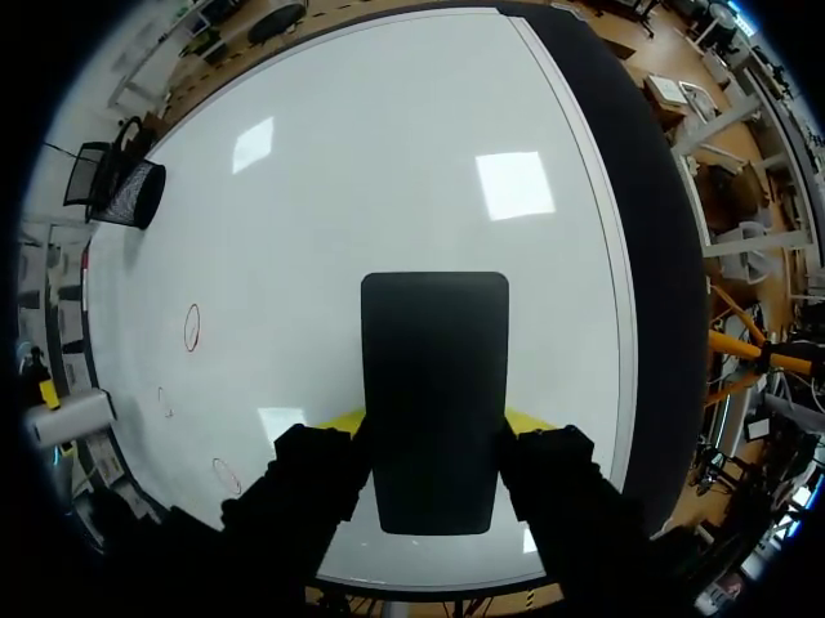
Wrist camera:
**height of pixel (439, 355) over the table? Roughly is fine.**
6 centimeters.

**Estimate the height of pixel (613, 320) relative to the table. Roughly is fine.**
0 centimeters.

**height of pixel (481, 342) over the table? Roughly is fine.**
6 centimeters.

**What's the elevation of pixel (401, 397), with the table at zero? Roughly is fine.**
6 centimeters.

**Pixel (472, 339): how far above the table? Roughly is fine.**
6 centimeters.

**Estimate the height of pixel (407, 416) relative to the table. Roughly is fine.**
6 centimeters.

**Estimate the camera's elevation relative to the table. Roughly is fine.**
15 centimeters.

